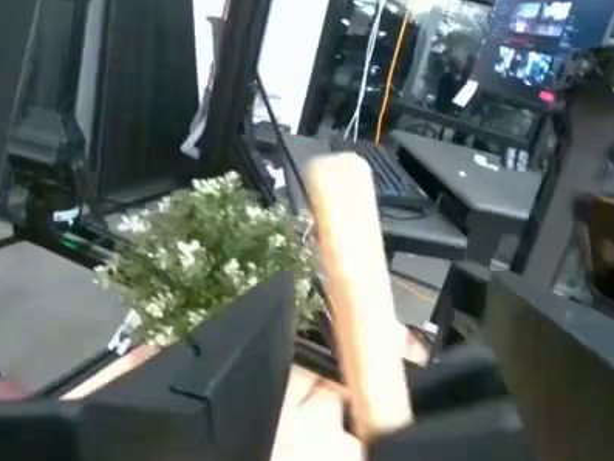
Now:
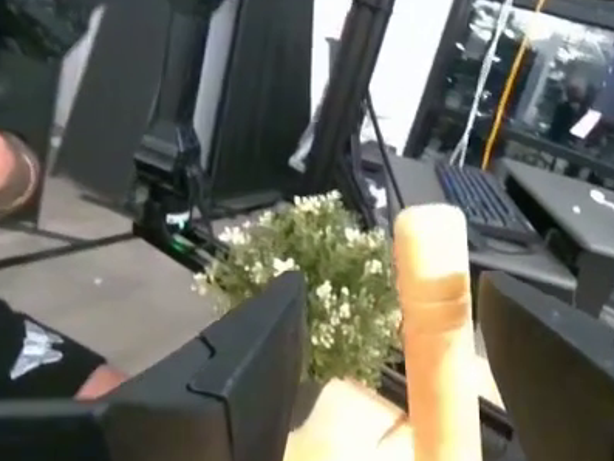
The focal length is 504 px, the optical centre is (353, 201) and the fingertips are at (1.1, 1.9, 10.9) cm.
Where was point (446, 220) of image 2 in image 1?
[352, 169]
